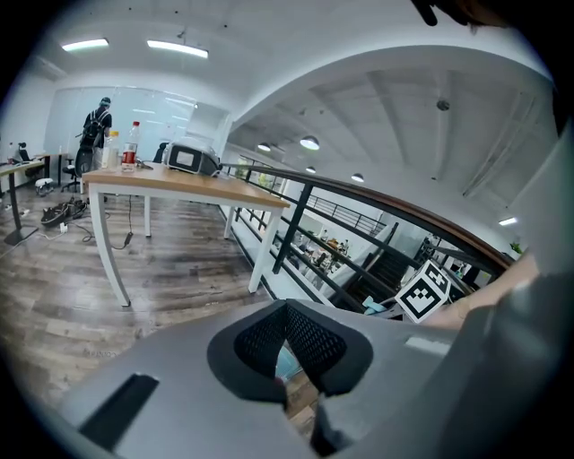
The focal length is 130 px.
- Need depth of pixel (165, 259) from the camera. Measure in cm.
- about 95.3 cm
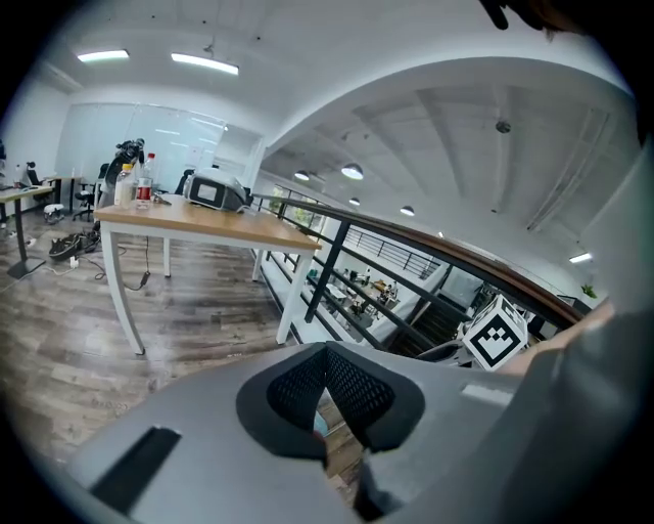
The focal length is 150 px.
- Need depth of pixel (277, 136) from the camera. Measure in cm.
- about 259.6 cm
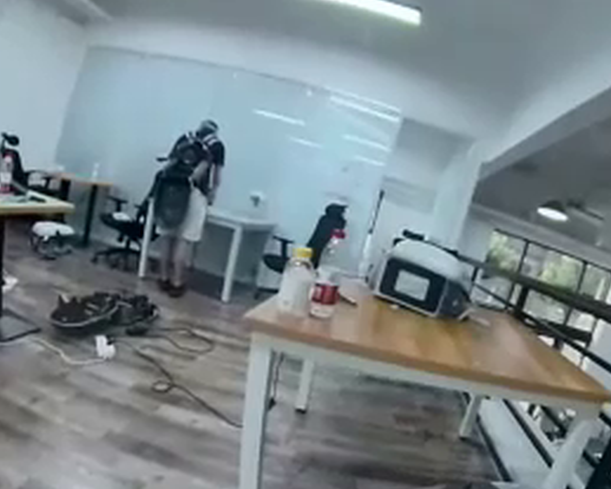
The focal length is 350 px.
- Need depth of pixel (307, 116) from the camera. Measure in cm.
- about 433.1 cm
